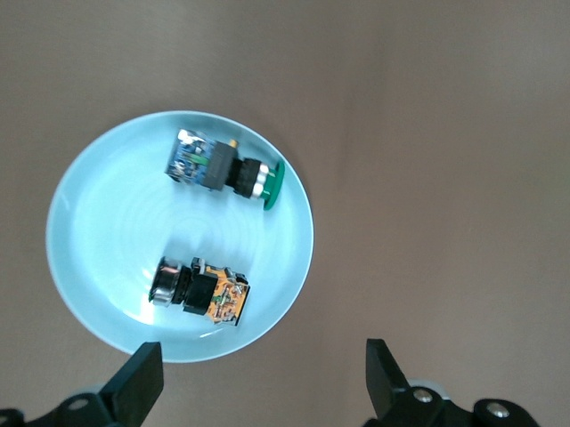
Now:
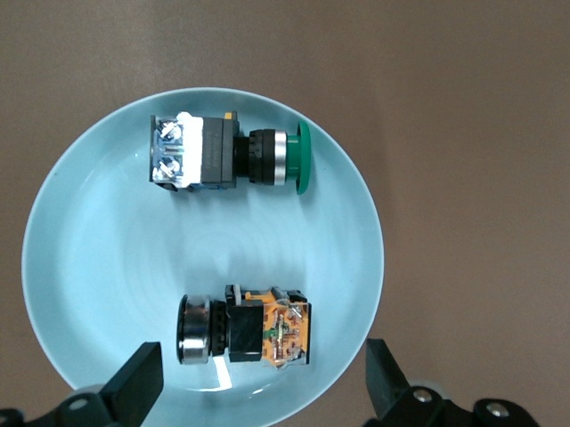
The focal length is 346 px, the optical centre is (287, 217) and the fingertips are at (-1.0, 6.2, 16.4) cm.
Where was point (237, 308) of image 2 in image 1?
[199, 276]
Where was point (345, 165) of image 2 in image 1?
[302, 199]
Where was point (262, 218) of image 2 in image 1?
[233, 217]
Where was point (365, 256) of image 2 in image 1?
[296, 265]
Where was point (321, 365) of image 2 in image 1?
[243, 329]
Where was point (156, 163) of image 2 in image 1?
[172, 161]
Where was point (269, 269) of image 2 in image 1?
[227, 254]
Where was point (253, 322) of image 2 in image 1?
[208, 288]
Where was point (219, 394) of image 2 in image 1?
[166, 331]
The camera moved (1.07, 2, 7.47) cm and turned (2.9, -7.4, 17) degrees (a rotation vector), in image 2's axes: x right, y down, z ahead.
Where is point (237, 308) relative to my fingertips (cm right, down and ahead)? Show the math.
Same point in image 1: (199, 276)
Lens distortion: small
Without the rotation = (199, 276) rotated by (-2.9, 7.4, -17) degrees = (267, 309)
Parallax in x = 267 - 237 = 30 px
Pixels from centre = 267 - 287 = -20 px
Depth = (focal length · move right - pixels from centre · move ahead) / parallax = (346 · 1.07 - (-20) · 7.47) / 30 = (370.22 - (-149.4)) / 30 = 519.62 / 30 = 17.3 cm
Right of the camera = (x - centre x) · depth / focal length = (237 - 287) · 17.3 / 346 = -2.5 cm
Down from the camera = (y - centre y) · depth / focal length = (308 - 217) · 17.3 / 346 = 4.5 cm
From the fingertips = (right, down, depth) - fingertips = (-2.5, 4.5, 17.3) - (-1.0, 6.2, 16.4) = (-1.5, -1.7, 0.9) cm
If I closed now, would that point be between the fingertips? maybe
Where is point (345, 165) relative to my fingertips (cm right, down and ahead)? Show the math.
Same point in image 1: (302, 199)
Lens distortion: small
Without the rotation = (302, 199) rotated by (-2.9, 7.4, -17) degrees = (343, 206)
Parallax in y = 206 - 165 = 41 px
Pixels from centre = 206 - 217 = -11 px
Depth = (focal length · move down - pixels from centre · move ahead) / parallax = (346 · 2 - (-11) · 7.47) / 41 = (692 - (-82.17)) / 41 = 774.17 / 41 = 18.9 cm
Right of the camera = (x - centre x) · depth / focal length = (345 - 287) · 18.9 / 346 = 3.2 cm
Down from the camera = (y - centre y) · depth / focal length = (165 - 217) · 18.9 / 346 = -2.8 cm
From the fingertips = (right, down, depth) - fingertips = (3.2, -2.8, 18.9) - (-1.0, 6.2, 16.4) = (4.2, -9.0, 2.5) cm
If I closed now, would that point be between the fingertips? no
